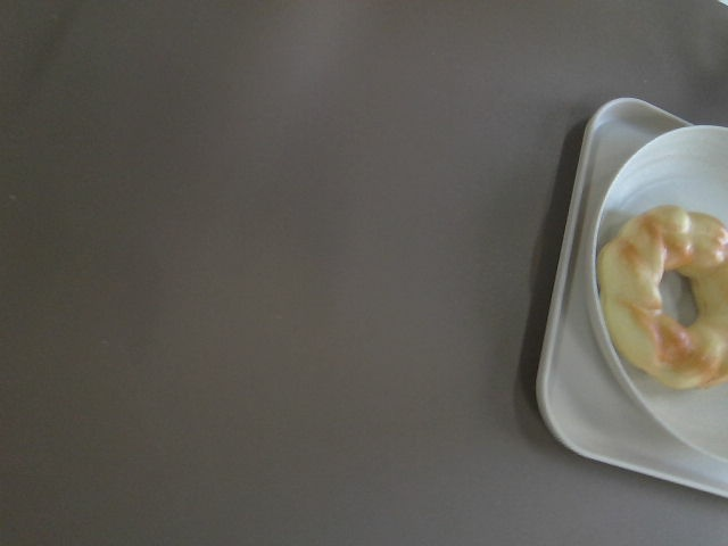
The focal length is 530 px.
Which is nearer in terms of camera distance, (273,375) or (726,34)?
(273,375)

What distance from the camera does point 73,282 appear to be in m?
0.245

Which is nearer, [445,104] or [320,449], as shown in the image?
[320,449]

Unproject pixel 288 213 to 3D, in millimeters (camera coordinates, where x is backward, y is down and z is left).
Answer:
(-275, -33, 40)

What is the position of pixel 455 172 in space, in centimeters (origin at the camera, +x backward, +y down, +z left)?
(-30.3, -5.9, -5.2)

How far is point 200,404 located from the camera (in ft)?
0.817

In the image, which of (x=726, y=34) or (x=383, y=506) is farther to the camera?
(x=726, y=34)

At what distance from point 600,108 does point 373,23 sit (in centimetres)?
15.0

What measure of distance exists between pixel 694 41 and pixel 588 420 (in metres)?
0.277

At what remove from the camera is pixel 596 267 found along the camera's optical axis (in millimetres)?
312

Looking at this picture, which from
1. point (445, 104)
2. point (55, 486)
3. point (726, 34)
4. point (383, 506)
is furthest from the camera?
point (726, 34)

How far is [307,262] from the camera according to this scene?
0.273m

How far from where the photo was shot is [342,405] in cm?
26.5

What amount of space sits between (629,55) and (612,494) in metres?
0.276

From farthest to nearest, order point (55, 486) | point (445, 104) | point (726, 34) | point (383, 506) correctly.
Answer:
1. point (726, 34)
2. point (445, 104)
3. point (383, 506)
4. point (55, 486)

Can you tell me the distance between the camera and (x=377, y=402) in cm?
26.9

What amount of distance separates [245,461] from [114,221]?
5.13 inches

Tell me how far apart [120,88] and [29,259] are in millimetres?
95

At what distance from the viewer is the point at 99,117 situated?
0.260 metres

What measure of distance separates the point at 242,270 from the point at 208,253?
18 millimetres

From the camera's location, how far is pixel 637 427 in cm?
30.0

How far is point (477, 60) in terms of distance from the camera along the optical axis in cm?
32.0

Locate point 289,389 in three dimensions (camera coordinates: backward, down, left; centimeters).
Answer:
(-26.0, 5.6, 3.7)
